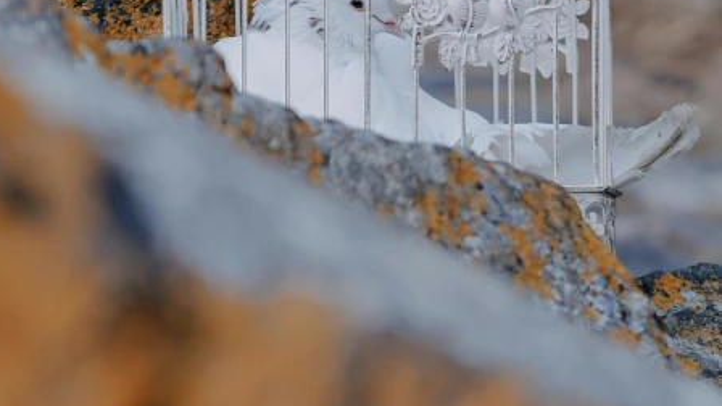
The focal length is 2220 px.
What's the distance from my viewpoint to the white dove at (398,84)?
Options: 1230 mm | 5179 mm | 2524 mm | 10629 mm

1230 mm

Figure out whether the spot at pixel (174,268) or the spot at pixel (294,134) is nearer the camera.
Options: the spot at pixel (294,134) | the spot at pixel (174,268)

the spot at pixel (174,268)

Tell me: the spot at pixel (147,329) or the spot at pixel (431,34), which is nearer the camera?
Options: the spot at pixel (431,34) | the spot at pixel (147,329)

the spot at pixel (147,329)

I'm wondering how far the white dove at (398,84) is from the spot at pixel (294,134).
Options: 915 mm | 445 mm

445 mm

